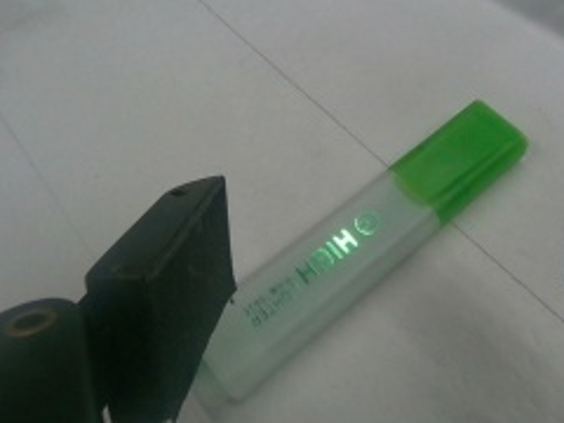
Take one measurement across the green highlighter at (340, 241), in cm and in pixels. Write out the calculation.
True size ≈ 2.3 cm
Opposite edges: (321, 220), (375, 282)
Size in pixels = √((375 − 321)² + (282 − 220)²) = 82 px
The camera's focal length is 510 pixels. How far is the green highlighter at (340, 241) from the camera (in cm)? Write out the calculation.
Depth = focal length × true size ÷ size in pixels = 510 × 2.3 ÷ 82 = 14.3 cm
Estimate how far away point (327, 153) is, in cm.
17.6
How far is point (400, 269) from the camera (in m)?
0.15
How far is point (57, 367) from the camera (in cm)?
5.6
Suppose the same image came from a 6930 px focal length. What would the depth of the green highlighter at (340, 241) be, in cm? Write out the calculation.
Depth = focal length × true size ÷ size in pixels = 6930 × 2.3 ÷ 82 = 194.4 cm
